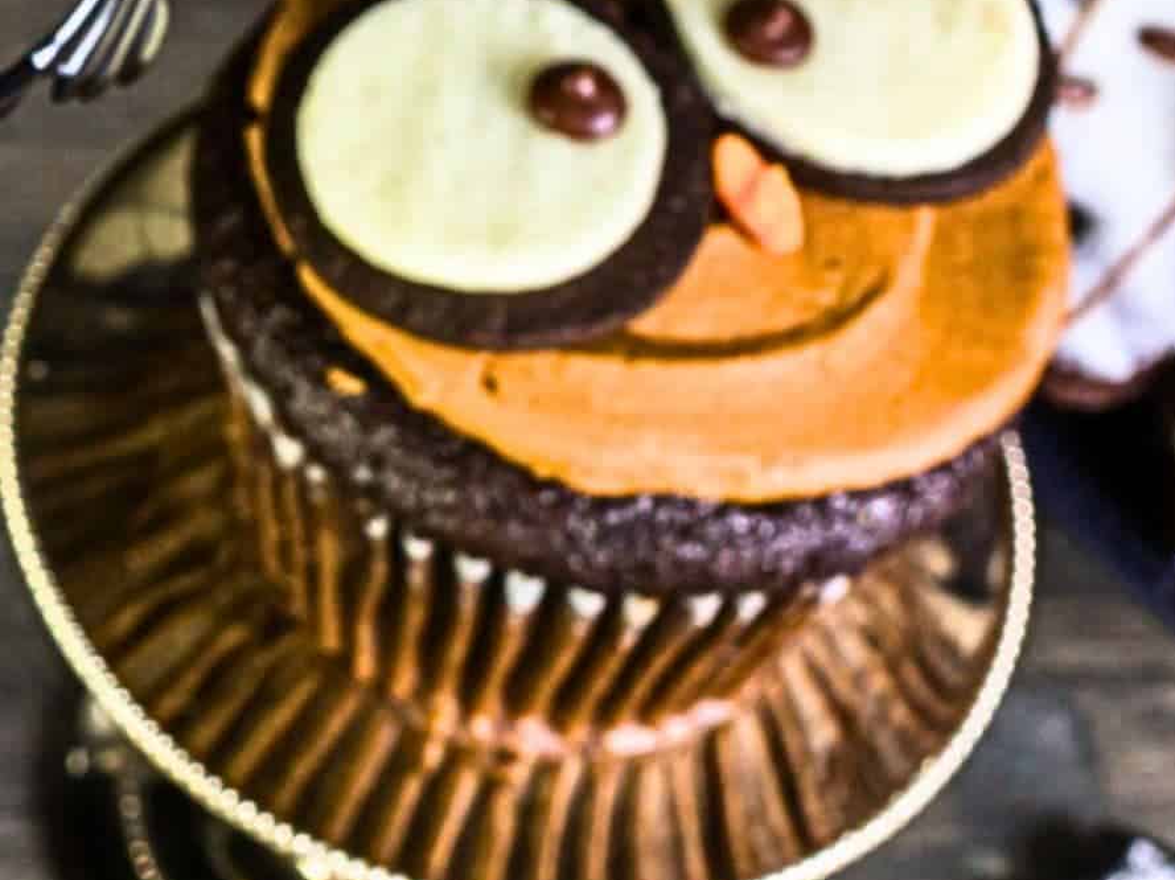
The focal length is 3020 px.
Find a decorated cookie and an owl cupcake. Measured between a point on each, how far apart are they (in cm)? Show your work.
Decorated cookie: at (489, 163), depth ≈ 29.9 cm
Owl cupcake: at (623, 278), depth ≈ 29.5 cm
Offset in the image plane ≈ 1.8 cm
Depth offset = 29.9 - 29.5 = 0.4 cm
Total distance = sqrt(offset in the image plane^2 + depth offset^2) = sqrt(1.8^2 + 0.4^2) = 1.8 cm
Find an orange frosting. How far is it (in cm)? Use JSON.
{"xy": [738, 311], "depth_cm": 30.6}
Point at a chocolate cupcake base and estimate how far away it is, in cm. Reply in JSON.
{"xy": [483, 612], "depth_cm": 32.2}
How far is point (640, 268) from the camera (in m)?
0.30
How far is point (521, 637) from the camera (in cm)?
32.6
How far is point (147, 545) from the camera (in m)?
0.35
